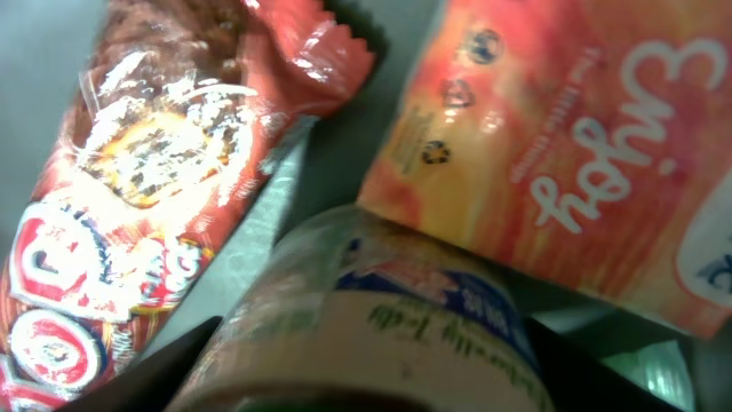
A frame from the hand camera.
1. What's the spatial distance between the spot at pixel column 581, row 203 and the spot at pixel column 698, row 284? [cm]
Best guess: 2.6cm.
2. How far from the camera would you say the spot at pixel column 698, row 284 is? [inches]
2.5in.
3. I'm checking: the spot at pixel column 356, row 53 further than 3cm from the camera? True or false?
True
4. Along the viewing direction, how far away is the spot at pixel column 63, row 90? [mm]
Depth: 95mm.
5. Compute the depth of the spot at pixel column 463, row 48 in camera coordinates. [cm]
Roughly 5.4cm.
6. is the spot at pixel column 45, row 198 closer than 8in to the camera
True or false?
True
